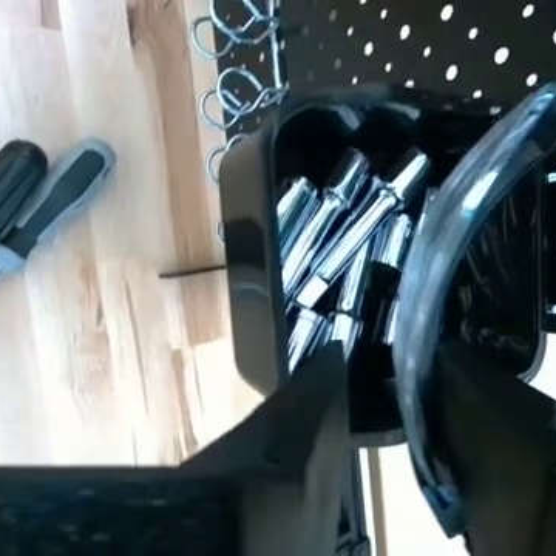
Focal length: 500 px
Question: If the black-and-grey-handled screwdriver near 74,179 were slid sideways to the nearer side edge of the photo, which edge would it reach, left or right?
Answer: left

Question: Compared with panning right, does panning the camera left carry more or less chance of the black-and-grey-handled screwdriver near 74,179 blocking the middle of the view?
Answer: more

